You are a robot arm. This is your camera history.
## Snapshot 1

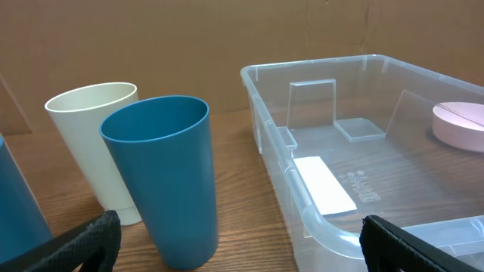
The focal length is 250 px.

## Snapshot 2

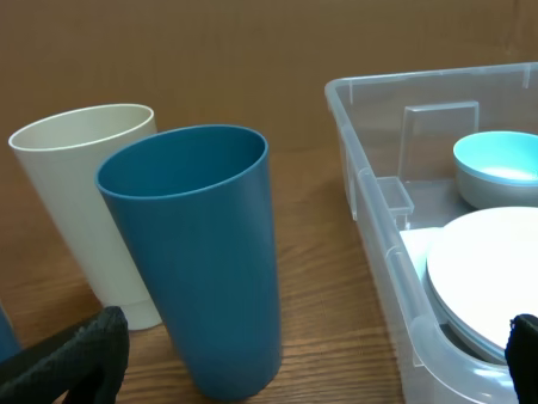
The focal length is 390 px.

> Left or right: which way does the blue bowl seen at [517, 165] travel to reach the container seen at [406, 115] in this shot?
left
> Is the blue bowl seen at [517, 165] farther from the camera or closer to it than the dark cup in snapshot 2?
farther
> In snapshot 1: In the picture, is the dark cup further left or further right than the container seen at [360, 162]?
left
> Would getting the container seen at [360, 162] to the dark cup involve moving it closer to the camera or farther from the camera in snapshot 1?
closer
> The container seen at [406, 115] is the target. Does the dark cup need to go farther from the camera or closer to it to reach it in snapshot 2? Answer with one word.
farther
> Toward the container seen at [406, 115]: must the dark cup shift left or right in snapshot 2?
right
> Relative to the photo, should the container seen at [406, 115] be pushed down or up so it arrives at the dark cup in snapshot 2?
down
